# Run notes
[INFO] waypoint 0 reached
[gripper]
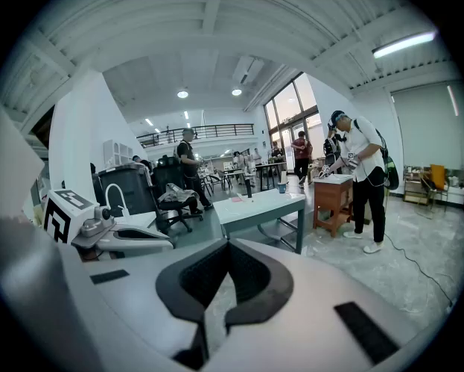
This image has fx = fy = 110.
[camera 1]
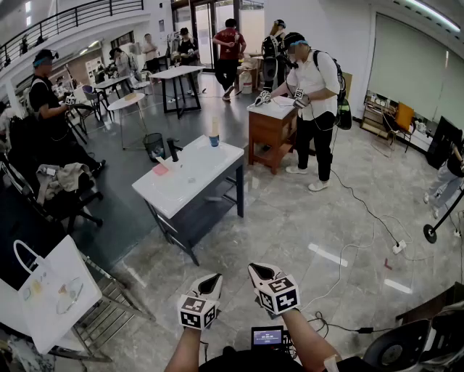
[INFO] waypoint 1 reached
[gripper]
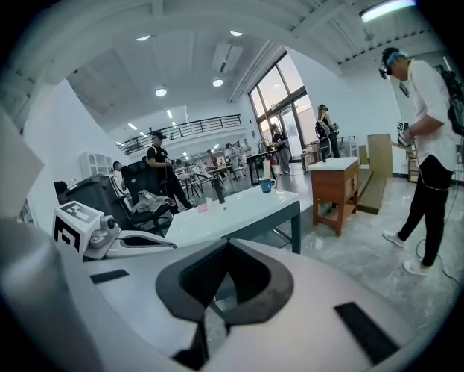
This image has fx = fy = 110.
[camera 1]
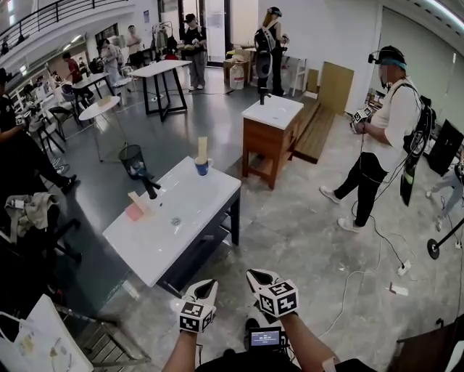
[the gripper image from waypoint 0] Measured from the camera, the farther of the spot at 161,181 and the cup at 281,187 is the spot at 161,181.
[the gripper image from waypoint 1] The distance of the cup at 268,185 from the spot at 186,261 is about 0.69 m.
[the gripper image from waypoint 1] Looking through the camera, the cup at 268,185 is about 0.70 m away.
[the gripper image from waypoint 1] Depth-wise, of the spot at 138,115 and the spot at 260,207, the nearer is the spot at 260,207.
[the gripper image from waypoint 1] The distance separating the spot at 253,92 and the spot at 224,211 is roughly 7.10 m.
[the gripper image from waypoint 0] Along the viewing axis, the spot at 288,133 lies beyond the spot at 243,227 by 4.24 m.
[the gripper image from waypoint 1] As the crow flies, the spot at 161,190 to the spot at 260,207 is 1.53 m.
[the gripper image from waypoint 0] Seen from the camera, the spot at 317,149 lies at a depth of 3.73 m.
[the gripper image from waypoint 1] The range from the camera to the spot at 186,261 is 0.07 m.
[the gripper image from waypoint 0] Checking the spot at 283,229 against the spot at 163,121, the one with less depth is the spot at 283,229.
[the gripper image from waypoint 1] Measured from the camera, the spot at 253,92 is 5.14 m away.
